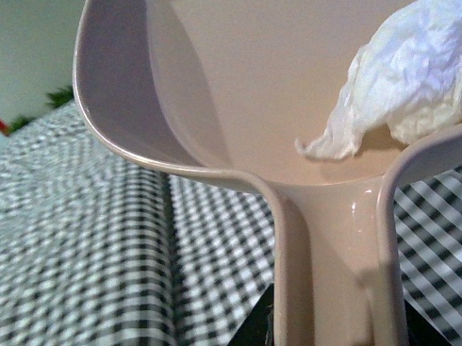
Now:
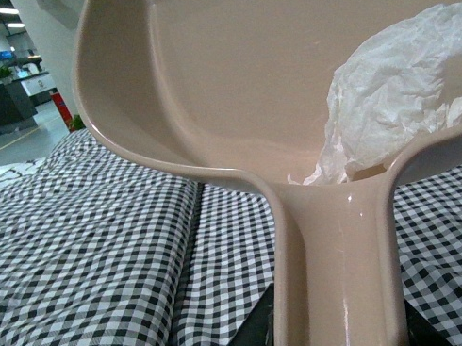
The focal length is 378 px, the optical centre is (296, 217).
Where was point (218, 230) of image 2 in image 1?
[199, 211]
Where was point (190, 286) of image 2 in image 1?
[188, 295]
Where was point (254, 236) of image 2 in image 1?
[244, 206]
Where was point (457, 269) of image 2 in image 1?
out of view
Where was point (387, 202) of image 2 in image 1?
moved
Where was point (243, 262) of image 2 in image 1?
[243, 244]
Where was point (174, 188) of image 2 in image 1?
[130, 176]
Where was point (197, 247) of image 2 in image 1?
[181, 240]
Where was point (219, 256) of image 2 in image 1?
[211, 245]
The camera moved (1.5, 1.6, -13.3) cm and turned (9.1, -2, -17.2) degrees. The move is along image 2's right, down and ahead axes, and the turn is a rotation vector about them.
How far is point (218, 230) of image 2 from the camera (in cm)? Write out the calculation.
In image 1: (199, 211)
Lens distortion: small
Corrected for the turn = (199, 211) rotated by (-9.1, 2, 17.2) degrees = (210, 244)
Shift in y = 244 - 230 = 14 px
Pixels from centre = 244 - 217 = 27 px
Depth = (focal length * move down - pixels from centre * move ahead) / shift = (378 * 1.6 - 27 * (-13.3)) / 14 = (604.8 - (-359.1)) / 14 = 963.9 / 14 = 68.8 cm
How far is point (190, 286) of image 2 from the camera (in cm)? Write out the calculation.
In image 1: (188, 295)
Lens distortion: small
Corrected for the turn = (188, 295) rotated by (-9.1, 2, 17.2) degrees = (170, 323)
Shift in y = 323 - 286 = 37 px
Pixels from centre = 323 - 217 = 106 px
Depth = (focal length * move down - pixels from centre * move ahead) / shift = (378 * 1.6 - 106 * (-13.3)) / 37 = (604.8 - (-1409.8)) / 37 = 2014.6 / 37 = 54.4 cm
